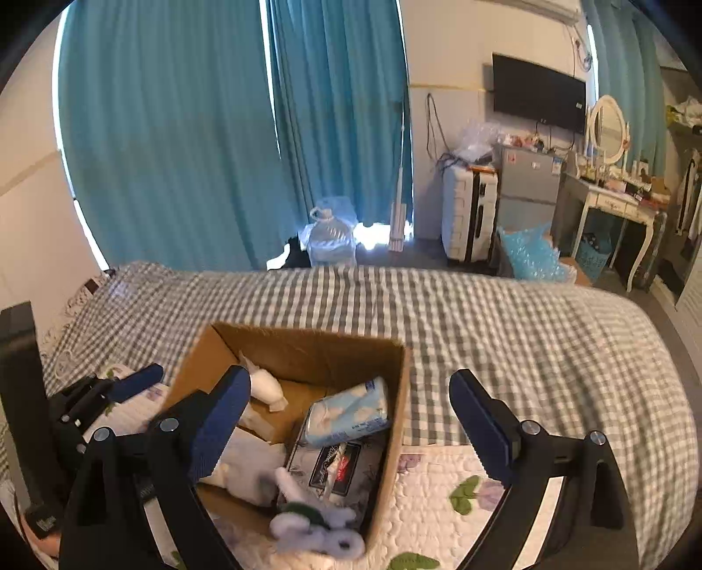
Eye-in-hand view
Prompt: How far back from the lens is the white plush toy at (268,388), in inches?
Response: about 11.7 in

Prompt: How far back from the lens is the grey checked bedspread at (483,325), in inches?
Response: about 14.2 in

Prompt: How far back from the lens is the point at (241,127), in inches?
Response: about 49.9 in

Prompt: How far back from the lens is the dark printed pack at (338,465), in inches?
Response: about 7.9 in

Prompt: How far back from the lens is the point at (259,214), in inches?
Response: about 62.5 in

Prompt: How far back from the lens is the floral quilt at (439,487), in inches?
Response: about 8.5 in

